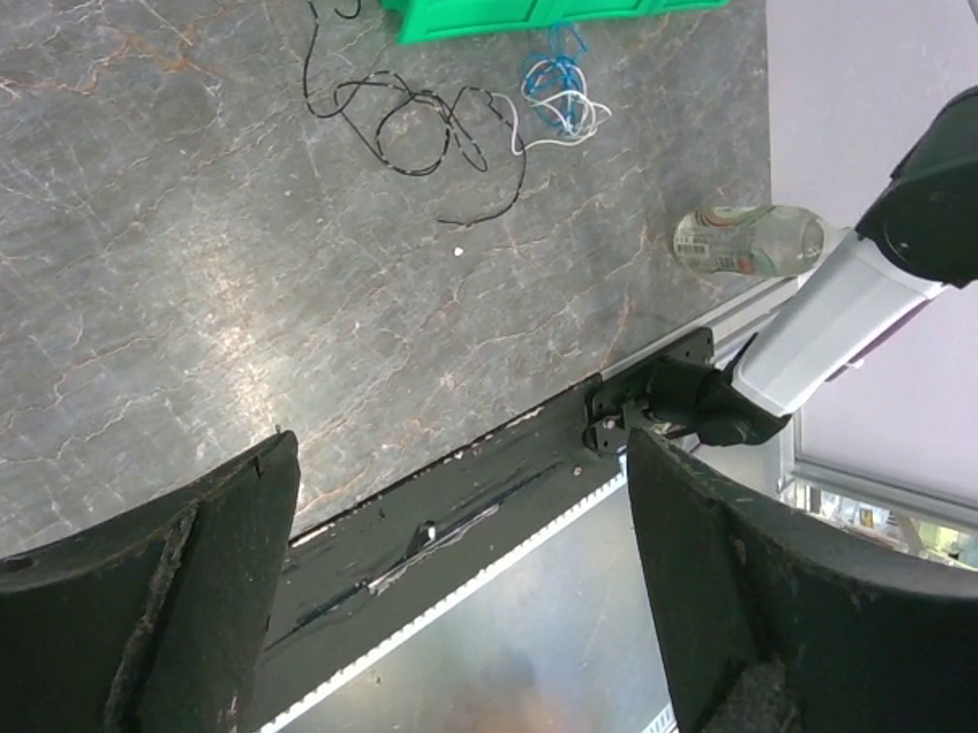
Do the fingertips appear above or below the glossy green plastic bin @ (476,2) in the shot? below
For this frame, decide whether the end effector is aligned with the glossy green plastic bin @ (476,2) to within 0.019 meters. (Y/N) N
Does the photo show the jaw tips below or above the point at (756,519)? above
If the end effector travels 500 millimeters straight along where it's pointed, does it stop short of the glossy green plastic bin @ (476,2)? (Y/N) N
